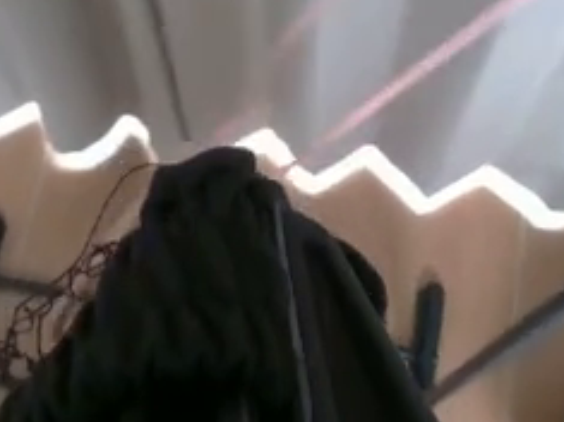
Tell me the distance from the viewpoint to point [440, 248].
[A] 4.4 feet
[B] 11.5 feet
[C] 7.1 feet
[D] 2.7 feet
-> A
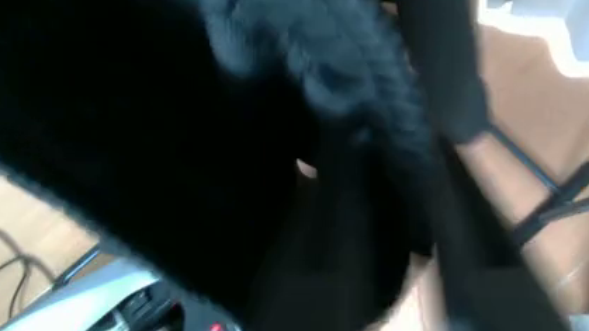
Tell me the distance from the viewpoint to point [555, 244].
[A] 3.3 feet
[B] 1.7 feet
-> A
